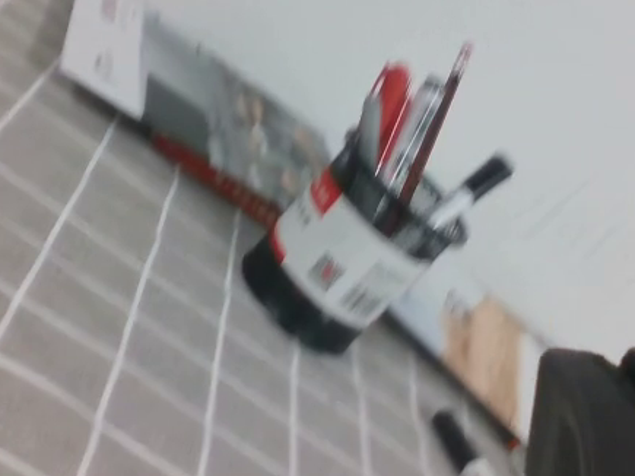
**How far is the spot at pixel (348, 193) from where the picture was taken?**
As far as I can tell, the spot at pixel (348, 193) is 48.1 cm from the camera.

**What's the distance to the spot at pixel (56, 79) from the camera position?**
The camera sees the spot at pixel (56, 79) at a depth of 53.1 cm.

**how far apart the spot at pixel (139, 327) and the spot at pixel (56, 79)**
The actual distance between the spot at pixel (139, 327) and the spot at pixel (56, 79) is close to 20.6 cm.

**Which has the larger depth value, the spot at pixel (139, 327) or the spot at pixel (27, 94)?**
Out of the spot at pixel (139, 327) and the spot at pixel (27, 94), the one further from the camera is the spot at pixel (27, 94).

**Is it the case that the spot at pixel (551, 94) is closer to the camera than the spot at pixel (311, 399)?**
No

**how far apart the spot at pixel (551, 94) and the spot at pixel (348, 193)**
The actual distance between the spot at pixel (551, 94) and the spot at pixel (348, 193) is close to 36.1 cm.

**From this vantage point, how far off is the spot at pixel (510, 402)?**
The range from the camera to the spot at pixel (510, 402) is 61.1 cm.

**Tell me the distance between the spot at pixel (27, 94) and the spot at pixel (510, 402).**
Straight-line distance, the spot at pixel (27, 94) to the spot at pixel (510, 402): 37.1 cm.

